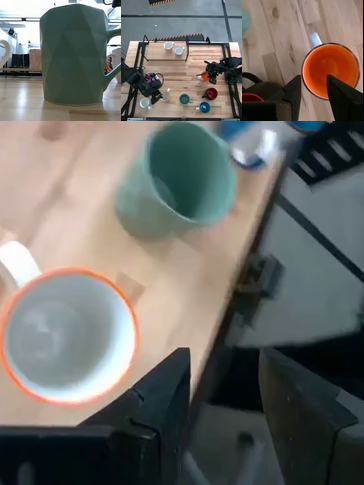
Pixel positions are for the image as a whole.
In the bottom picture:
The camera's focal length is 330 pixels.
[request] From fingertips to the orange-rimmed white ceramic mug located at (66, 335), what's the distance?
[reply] ~22.9 cm.
